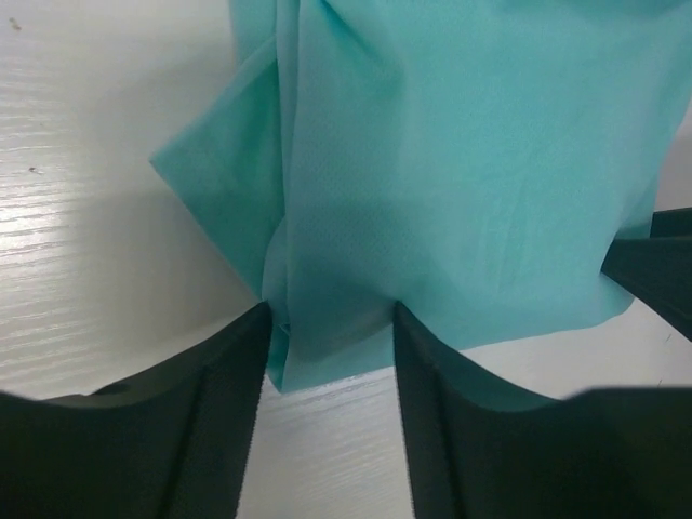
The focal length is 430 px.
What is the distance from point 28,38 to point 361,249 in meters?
0.108

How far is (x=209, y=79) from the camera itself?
0.135 m

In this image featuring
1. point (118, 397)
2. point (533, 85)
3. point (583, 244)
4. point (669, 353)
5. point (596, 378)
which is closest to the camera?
point (118, 397)

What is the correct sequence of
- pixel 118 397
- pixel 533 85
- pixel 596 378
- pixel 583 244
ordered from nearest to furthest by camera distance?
pixel 118 397
pixel 533 85
pixel 583 244
pixel 596 378

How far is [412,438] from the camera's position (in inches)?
3.98

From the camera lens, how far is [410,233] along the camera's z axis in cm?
13.5

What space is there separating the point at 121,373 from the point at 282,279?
63 mm

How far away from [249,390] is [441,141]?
0.096 metres

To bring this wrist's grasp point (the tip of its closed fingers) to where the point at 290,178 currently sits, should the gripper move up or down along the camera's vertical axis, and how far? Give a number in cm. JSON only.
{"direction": "up", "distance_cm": 4.1}

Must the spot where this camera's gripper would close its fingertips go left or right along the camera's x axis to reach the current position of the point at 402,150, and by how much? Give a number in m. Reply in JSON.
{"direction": "right", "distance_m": 0.023}

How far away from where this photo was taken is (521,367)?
23.3 cm

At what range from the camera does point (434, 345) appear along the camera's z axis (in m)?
0.105

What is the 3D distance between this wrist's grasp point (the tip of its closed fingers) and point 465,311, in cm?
5.0

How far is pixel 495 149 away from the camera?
0.483ft

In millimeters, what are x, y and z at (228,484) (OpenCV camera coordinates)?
(-27, 52, 98)

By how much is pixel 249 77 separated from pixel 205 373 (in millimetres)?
87

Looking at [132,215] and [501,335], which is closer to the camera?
[132,215]

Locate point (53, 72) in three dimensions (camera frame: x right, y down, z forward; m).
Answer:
(-0.082, -0.053, 0.117)

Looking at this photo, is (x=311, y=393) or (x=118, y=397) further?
(x=311, y=393)

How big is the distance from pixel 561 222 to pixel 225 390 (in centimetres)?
14.0

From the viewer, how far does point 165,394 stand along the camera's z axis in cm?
7.1

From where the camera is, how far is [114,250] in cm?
13.2

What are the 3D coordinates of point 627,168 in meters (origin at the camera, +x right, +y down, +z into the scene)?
(0.115, -0.039, 0.172)

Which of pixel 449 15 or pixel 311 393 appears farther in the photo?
pixel 311 393

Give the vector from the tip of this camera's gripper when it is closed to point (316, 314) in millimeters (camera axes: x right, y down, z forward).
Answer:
(-4, 0, -12)

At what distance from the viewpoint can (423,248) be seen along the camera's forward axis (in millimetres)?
138

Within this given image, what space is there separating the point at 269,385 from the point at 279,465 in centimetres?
3.7
